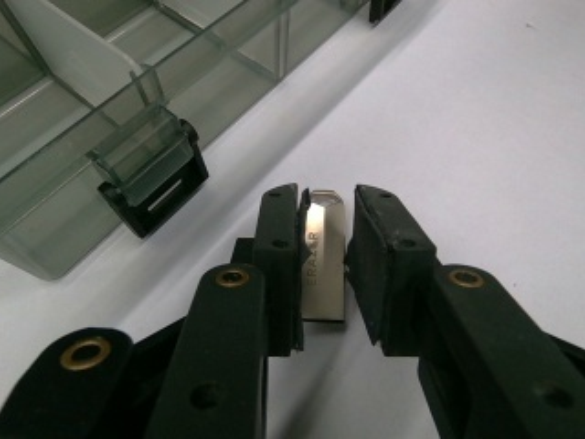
Prompt: Find the distance between the spot at <366, 255> and the camera. [cm] A rough figure will do. Just the number.
Response: 9

Prompt: Does the camera see the spot at <472, 116> at a greater distance than the spot at <216, 260>?
Response: Yes

Prompt: In the actual world, the spot at <216, 260> is how far from the spot at <366, 255>, in cm? A rough figure will do. Just the number.
Response: 5

Prompt: Checking: how far is the spot at <143, 284> from my camera right now, in cm? A rough figure will do. Just the number.
Response: 11

Prompt: What distance is the spot at <176, 293> from the camera at, in cm? A rough figure will do. Just the number.
Response: 11

